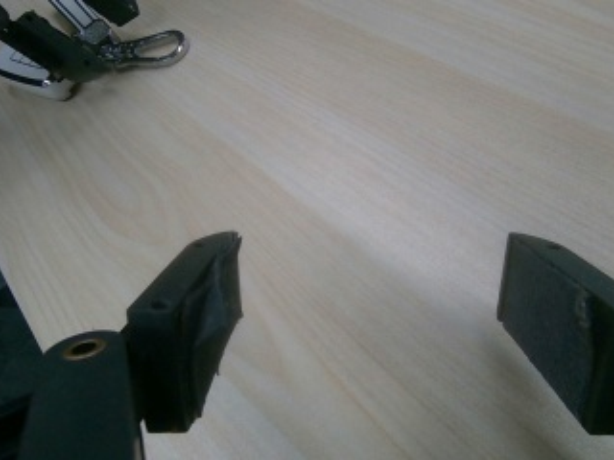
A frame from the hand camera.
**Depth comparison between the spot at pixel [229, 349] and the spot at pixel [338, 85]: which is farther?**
the spot at pixel [338, 85]

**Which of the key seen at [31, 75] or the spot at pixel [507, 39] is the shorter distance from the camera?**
the spot at pixel [507, 39]

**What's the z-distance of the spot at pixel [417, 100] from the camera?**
167 millimetres

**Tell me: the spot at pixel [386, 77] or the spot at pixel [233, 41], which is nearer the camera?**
the spot at pixel [386, 77]

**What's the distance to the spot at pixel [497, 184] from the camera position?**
142 millimetres

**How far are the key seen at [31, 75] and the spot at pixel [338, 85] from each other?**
174 millimetres

